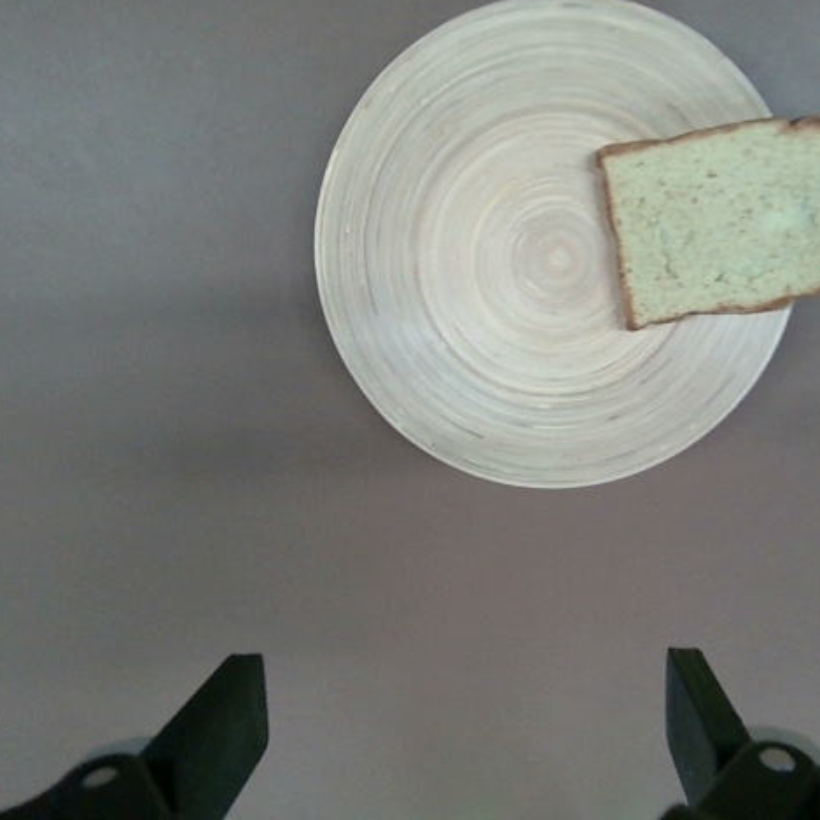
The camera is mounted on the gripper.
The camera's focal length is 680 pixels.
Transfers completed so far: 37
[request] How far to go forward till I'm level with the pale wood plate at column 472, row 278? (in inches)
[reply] 11.9 inches
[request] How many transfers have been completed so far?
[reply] 37 transfers have been completed so far.
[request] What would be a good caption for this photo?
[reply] A slice of bread rests on a round, pale plate in front of an open gripper.
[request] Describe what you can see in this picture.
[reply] A slice of bread with a brown crust lies over the right side of a round, whitish plate with a ringed pattern on a grey surface, with two dark gripper fingers at the bottom.
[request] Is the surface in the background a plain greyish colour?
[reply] Yes, the surface is a plain grey.
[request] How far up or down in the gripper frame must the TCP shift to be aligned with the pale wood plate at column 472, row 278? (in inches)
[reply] up by 4.8 inches
